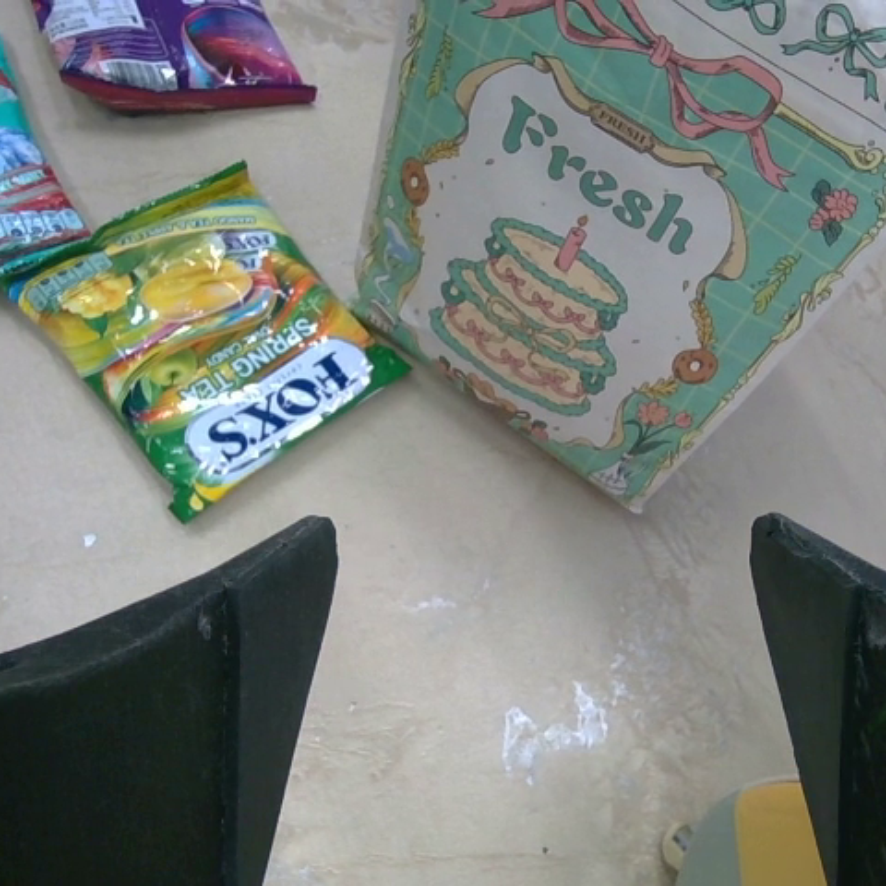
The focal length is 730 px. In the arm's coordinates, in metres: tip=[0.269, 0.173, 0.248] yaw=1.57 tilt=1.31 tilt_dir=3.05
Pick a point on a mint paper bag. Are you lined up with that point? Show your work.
Mint paper bag: at (628, 198)
Going straight down, the gripper lands at: (394, 661)
Offset right in the image ≈ 0.056 m
Offset up in the image ≈ 0.155 m
Image right, in the arm's axes = (cos(yaw), sin(yaw)) = (cos(1.57), sin(1.57)) = (0.001, 1.000)
Image up, in the arm's axes = (-sin(yaw), cos(yaw)) = (-1.000, 0.001)
Move = offset right × image right + offset up × image up = 0.056 × (0.001, 1.000) + 0.155 × (-1.000, 0.001) = (-0.155, 0.056) m
New position = tip + move = (0.269, 0.173) + (-0.155, 0.056) = (0.114, 0.229) m
Length of the move = √((-0.155)² + 0.056²) = 0.165 m
Lined up (within 0.02 m)? 0.165 ≥ 0.02, so no
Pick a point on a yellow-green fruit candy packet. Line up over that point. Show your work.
Yellow-green fruit candy packet: at (189, 312)
Going straight down, the gripper lands at: (394, 661)
Offset right in the image ≈ -0.117 m
Offset up in the image ≈ 0.160 m
Image right, in the arm's axes = (cos(yaw), sin(yaw)) = (cos(1.57), sin(1.57)) = (0.001, 1.000)
Image up, in the arm's axes = (-sin(yaw), cos(yaw)) = (-1.000, 0.001)
Move = offset right × image right + offset up × image up = -0.117 × (0.001, 1.000) + 0.160 × (-1.000, 0.001) = (-0.160, -0.117) m
New position = tip + move = (0.269, 0.173) + (-0.160, -0.117) = (0.109, 0.056) m
Length of the move = √((-0.160)² + (-0.117)²) = 0.198 m
Lined up before moving (within 0.02 m)? 0.198 ≥ 0.02, so no
